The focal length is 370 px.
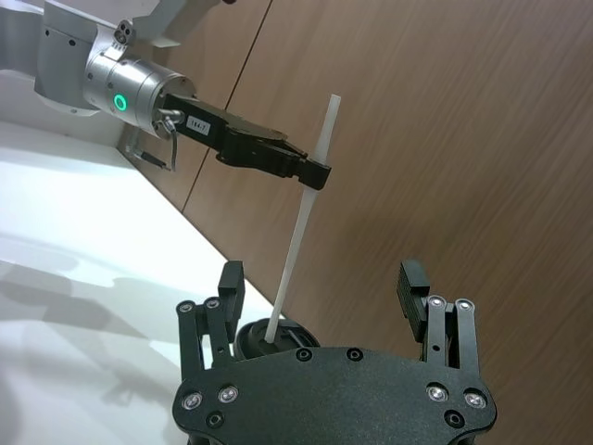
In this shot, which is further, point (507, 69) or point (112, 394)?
point (507, 69)

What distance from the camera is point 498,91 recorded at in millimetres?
439

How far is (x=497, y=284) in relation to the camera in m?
0.414

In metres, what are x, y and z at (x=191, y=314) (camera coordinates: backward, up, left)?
(-0.152, -0.039, 0.045)

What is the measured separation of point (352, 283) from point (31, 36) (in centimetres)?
45.1

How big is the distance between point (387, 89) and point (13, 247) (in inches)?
22.55

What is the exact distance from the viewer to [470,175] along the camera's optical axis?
1.458ft

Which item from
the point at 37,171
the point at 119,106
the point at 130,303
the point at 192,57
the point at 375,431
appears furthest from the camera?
the point at 192,57

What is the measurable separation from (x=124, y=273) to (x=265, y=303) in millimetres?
225

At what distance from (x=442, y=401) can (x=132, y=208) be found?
2.535 feet

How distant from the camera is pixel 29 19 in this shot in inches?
12.22

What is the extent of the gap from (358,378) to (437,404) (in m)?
0.025

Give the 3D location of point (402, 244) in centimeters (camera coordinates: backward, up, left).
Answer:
(-48.5, -3.0, -13.9)

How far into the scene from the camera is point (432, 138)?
19.00 inches

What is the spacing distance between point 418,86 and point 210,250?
0.477m

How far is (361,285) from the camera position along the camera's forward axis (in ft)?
1.689

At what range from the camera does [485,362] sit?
41.2cm

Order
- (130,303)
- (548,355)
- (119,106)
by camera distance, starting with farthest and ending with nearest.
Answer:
(130,303)
(548,355)
(119,106)

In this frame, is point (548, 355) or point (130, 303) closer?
point (548, 355)

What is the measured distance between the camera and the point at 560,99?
39.5 cm

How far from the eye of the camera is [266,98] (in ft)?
2.370

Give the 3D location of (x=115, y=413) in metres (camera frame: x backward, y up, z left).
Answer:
(-0.325, -0.173, 0.165)

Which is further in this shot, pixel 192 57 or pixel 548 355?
pixel 192 57
